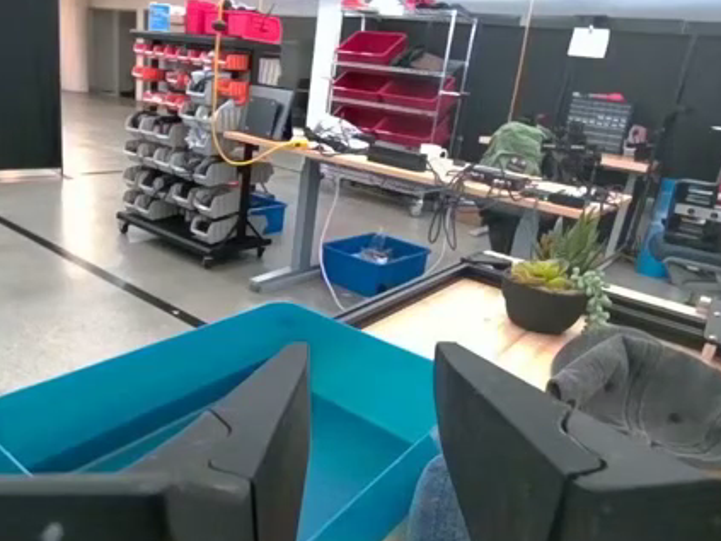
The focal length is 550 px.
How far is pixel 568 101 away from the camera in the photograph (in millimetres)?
4143

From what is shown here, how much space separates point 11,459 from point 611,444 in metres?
0.27

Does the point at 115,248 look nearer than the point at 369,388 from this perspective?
No

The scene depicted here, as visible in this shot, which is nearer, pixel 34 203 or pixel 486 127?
pixel 34 203

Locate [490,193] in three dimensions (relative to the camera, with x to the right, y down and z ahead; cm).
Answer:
(48.1, -28.6, 210.1)

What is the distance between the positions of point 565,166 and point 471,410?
2.88m

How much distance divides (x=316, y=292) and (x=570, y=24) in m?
2.87

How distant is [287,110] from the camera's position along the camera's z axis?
2.75 meters

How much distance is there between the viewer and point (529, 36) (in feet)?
14.16

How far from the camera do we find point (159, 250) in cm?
336.0

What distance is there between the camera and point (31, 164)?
448.4 cm

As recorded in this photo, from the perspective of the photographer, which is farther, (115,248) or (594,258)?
(115,248)

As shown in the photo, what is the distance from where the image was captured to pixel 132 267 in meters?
3.05

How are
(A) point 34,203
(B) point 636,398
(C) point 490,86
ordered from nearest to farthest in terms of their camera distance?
(B) point 636,398
(A) point 34,203
(C) point 490,86

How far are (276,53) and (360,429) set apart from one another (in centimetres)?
302.0

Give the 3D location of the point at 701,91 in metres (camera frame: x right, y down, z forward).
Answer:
(2.290, -1.205, 3.849)

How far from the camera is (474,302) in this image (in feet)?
2.33

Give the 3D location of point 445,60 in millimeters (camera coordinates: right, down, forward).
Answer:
(655, -1628, 4341)

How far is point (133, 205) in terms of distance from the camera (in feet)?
11.56

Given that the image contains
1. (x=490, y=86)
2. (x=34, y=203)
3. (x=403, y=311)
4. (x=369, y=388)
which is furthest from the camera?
(x=490, y=86)

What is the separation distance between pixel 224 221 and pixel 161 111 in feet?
2.67

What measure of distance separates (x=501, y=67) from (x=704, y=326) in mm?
4122

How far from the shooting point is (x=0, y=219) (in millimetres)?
3464
